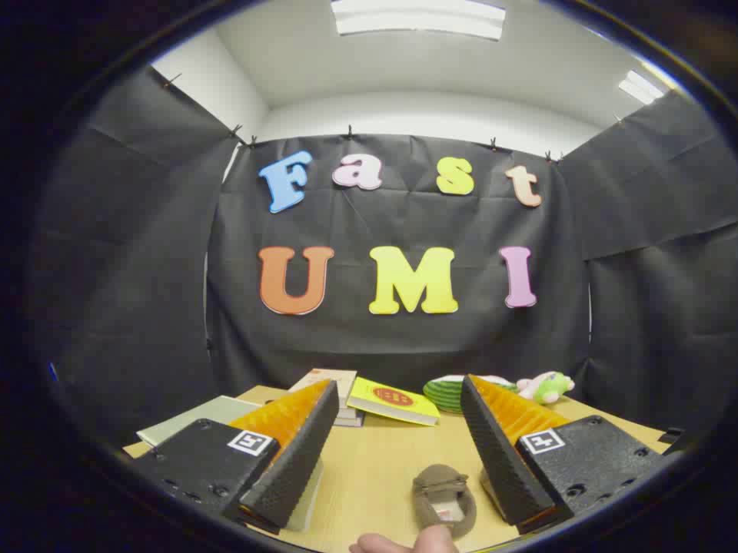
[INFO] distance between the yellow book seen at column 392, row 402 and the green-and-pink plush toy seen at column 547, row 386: 18.9 inches
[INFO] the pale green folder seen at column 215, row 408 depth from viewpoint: 14.0 inches
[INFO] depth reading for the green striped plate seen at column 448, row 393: 25.2 inches
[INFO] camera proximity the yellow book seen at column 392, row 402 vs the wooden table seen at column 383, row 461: the wooden table
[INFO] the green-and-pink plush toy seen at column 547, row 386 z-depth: 21.8 inches
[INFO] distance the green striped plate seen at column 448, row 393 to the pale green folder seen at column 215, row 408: 24.3 inches
